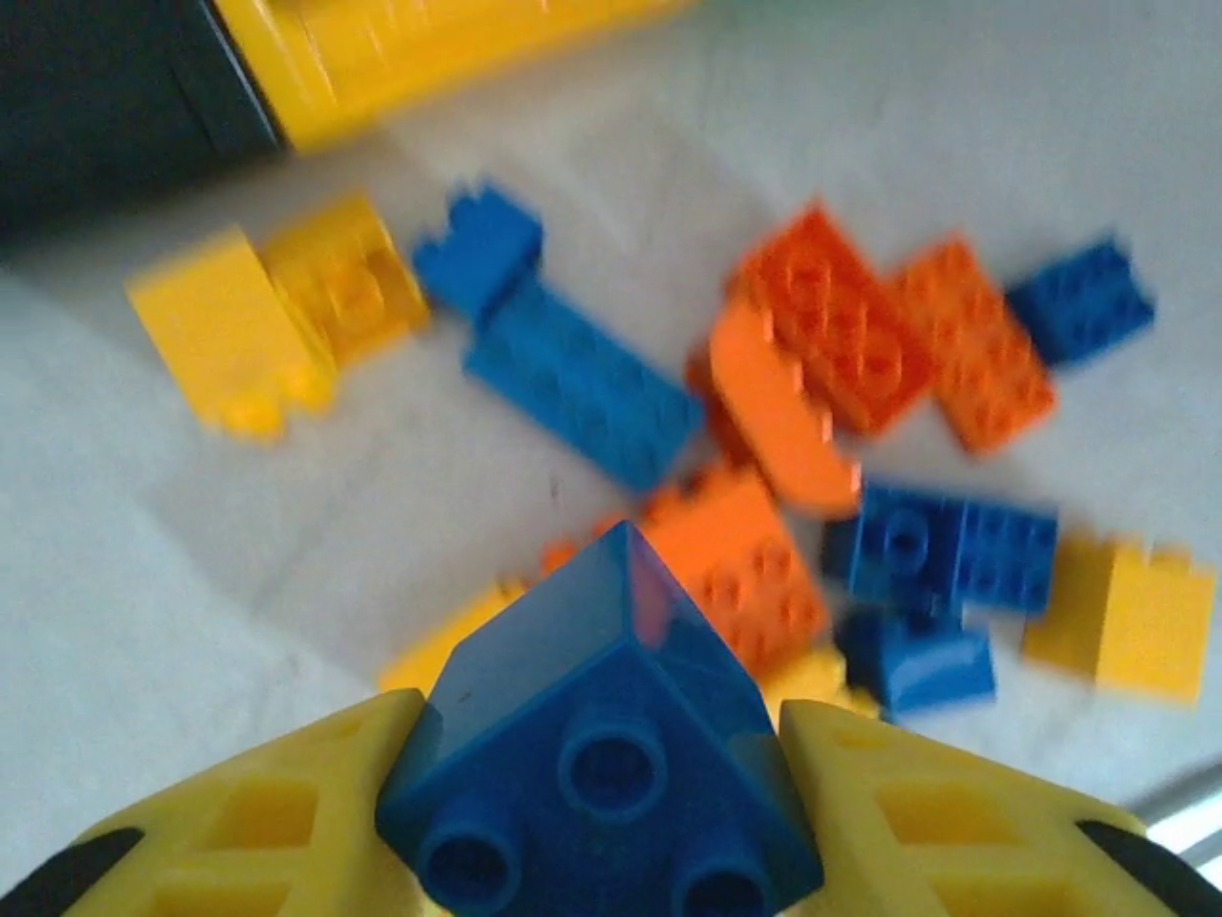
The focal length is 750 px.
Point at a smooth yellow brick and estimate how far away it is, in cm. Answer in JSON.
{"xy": [226, 339], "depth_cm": 18.4}
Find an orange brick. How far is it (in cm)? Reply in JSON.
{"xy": [995, 390], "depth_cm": 22.6}
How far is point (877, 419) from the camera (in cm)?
21.1
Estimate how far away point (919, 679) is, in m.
0.200
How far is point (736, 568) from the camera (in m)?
0.204
